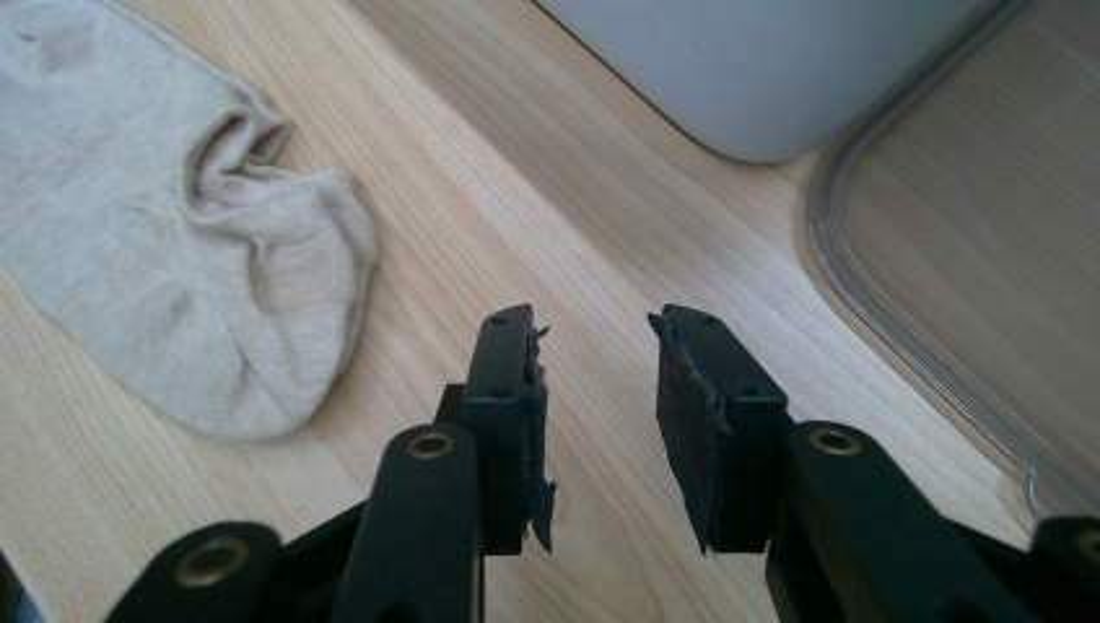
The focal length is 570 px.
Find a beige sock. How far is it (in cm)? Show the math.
Position in the image: (188, 253)
Endpoints: (74, 335), (237, 82)
Size in the image = √((237 - 74)² + (335 - 82)²) = 301 px
True size ≈ 9.2 cm
Depth = focal length × true size / size in the image = 570 × 9.2 / 301 = 17.4 cm
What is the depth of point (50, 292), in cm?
16.7
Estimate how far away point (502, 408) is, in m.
0.072
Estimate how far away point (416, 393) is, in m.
0.159
